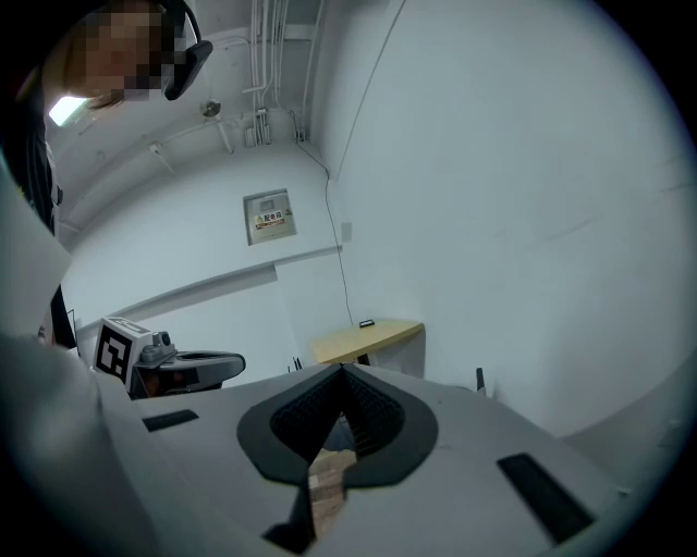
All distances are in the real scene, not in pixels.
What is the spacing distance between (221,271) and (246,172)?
1139 mm

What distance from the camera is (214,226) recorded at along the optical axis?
130.5 cm

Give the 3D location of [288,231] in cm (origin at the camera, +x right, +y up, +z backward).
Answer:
(-55.9, 45.2, -149.9)

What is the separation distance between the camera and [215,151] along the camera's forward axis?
55.53 inches

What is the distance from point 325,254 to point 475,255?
1247 millimetres

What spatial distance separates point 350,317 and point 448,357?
92.2 cm

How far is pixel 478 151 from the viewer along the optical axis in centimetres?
36.0

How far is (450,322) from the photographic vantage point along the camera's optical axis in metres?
0.674

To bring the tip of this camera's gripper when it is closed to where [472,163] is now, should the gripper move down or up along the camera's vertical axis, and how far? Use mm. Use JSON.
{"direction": "up", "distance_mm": 436}

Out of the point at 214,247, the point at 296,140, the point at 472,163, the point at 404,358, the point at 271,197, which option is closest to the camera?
the point at 472,163

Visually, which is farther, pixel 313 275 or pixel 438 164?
pixel 313 275

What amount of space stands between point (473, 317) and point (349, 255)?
1.203m

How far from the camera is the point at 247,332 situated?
1.335m

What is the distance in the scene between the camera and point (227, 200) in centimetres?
137.5

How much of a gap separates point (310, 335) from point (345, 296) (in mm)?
476

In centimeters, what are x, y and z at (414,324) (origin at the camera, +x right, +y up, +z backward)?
(38.8, -26.7, -87.2)

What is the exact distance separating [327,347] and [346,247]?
37.69 inches

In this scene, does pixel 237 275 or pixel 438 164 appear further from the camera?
pixel 237 275

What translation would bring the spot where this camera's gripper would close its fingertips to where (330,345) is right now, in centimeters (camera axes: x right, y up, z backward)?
(-8.6, -35.4, -83.4)

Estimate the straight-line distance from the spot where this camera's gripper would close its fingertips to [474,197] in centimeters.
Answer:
64.6

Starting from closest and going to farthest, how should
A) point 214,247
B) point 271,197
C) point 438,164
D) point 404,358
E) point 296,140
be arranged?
point 438,164, point 404,358, point 214,247, point 271,197, point 296,140

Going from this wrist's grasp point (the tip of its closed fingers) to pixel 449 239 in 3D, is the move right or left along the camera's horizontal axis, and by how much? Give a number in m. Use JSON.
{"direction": "right", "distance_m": 0.427}

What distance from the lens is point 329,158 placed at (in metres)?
1.520

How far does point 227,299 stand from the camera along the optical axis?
133.5cm

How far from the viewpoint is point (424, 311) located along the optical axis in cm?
83.7

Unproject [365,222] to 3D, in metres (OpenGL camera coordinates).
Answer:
(0.149, 0.427, -1.216)
